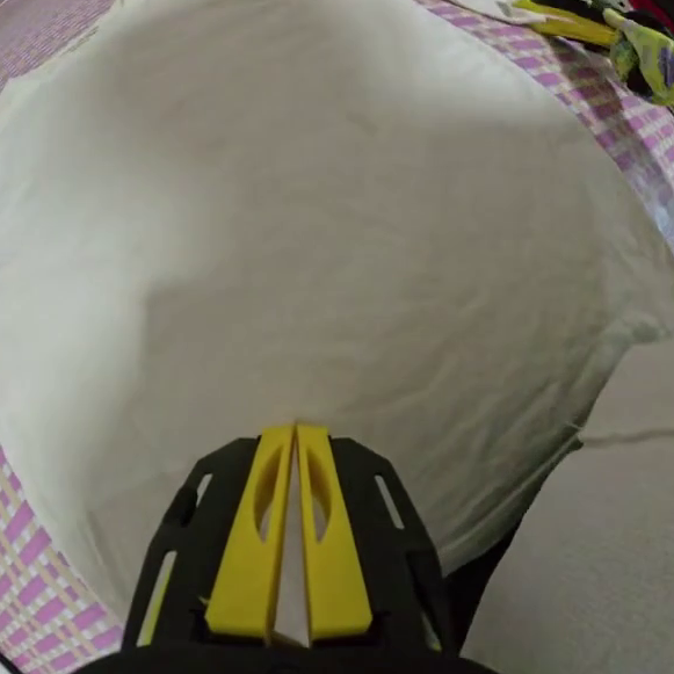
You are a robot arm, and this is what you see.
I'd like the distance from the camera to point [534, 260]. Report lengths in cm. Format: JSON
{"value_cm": 26.2}

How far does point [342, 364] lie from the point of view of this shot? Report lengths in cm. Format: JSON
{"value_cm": 22.5}

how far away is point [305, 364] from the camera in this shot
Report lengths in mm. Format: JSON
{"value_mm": 223}

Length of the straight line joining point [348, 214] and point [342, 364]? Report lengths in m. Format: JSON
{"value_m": 0.113}

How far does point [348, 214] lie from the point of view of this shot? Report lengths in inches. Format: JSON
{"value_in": 9.5}

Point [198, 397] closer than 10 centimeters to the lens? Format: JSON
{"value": false}

